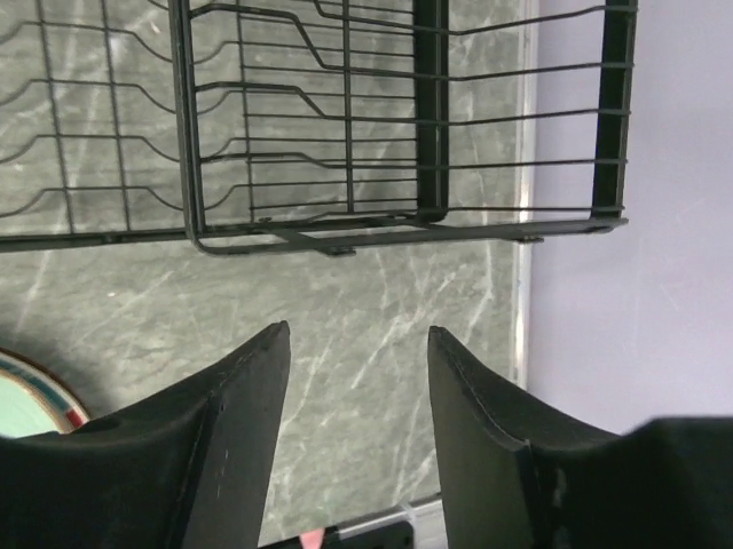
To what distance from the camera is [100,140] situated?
0.365 meters

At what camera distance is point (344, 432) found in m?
0.482

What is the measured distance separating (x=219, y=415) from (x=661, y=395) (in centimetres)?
47.4

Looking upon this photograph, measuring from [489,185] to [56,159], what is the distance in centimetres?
38.0

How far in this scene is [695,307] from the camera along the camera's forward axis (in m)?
0.410

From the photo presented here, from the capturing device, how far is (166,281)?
1.305ft

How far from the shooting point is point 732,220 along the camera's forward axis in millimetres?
378

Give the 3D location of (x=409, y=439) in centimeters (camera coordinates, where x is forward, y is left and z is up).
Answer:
(51.4, -4.5, -17.1)

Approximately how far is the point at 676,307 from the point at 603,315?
78mm

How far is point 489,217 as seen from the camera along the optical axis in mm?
514

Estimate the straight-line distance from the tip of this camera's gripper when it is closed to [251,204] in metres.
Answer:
0.290

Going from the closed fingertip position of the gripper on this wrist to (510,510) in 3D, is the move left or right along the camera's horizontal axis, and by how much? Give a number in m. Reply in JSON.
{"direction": "right", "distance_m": 0.020}

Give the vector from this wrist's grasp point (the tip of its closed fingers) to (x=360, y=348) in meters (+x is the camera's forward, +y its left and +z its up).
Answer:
(0.326, 0.003, -0.052)

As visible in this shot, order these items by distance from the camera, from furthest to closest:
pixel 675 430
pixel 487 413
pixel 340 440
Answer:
pixel 340 440
pixel 487 413
pixel 675 430

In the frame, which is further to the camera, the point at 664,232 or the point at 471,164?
the point at 471,164

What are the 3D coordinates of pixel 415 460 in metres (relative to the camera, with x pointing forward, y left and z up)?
(0.521, -0.051, -0.195)

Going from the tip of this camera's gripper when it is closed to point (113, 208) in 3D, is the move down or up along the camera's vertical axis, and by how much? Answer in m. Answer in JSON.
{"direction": "up", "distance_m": 0.068}

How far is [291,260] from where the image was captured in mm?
436

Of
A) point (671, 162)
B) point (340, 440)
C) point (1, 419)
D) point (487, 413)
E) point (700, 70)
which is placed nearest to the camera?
point (487, 413)

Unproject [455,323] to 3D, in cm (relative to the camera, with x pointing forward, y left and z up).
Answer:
(51.6, -9.2, -5.1)

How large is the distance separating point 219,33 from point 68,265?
0.211 meters

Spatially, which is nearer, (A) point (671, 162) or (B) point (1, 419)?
(B) point (1, 419)

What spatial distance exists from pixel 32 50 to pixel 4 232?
5.01 inches

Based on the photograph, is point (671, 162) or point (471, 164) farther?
point (471, 164)

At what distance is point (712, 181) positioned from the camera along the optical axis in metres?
0.388

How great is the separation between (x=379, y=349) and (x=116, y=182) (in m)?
0.269

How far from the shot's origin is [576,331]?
0.530 meters
